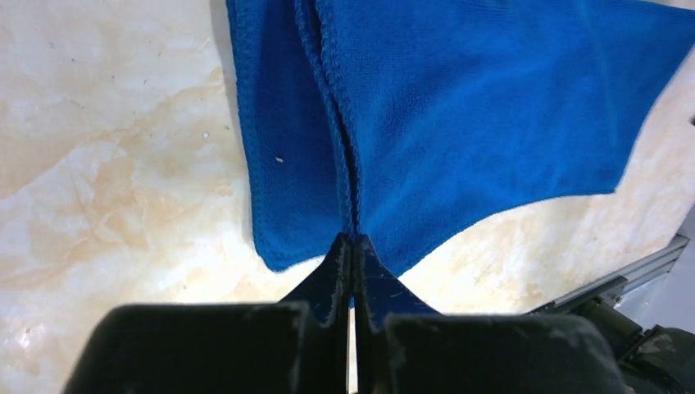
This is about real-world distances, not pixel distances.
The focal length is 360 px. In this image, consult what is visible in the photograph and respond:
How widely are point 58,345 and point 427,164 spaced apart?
0.679 ft

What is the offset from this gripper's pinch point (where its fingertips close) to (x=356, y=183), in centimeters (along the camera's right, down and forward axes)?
(0.2, -2.5, 1.1)

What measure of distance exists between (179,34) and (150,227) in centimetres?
8.4

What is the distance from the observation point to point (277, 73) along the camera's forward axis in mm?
153

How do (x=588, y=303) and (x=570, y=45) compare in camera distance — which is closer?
(x=570, y=45)

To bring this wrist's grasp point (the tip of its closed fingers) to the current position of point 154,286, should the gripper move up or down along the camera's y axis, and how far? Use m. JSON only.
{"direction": "down", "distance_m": 0.024}

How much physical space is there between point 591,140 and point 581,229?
0.483 ft

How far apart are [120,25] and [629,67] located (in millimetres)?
331

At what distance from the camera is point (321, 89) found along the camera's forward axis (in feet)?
0.508

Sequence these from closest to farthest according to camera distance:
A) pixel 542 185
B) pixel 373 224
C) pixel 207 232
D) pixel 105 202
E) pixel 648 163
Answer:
1. pixel 105 202
2. pixel 207 232
3. pixel 373 224
4. pixel 542 185
5. pixel 648 163

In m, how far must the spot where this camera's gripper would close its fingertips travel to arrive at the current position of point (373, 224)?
0.057

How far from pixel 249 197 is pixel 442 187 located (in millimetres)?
121

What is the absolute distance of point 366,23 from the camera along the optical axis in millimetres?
156

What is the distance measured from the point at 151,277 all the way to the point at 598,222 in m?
0.445

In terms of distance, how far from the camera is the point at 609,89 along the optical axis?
0.870ft

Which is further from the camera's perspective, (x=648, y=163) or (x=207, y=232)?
(x=648, y=163)

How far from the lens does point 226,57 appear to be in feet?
0.469

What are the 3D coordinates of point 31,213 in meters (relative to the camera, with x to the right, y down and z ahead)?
(-0.124, 0.006, 0.134)

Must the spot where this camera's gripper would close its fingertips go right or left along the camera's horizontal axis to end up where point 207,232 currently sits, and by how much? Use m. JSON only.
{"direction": "left", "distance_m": 0.072}

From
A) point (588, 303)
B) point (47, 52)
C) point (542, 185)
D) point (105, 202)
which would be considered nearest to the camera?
point (47, 52)

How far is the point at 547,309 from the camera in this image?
437 mm

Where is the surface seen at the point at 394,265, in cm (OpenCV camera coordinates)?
(2.7, 4.5, 23.5)

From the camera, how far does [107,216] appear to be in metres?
0.148

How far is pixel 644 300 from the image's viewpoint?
2.193 feet

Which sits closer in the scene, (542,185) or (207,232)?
(207,232)

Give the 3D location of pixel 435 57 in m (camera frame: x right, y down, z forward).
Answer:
(0.042, -0.071, 0.179)

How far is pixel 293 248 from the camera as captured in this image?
19.6 cm
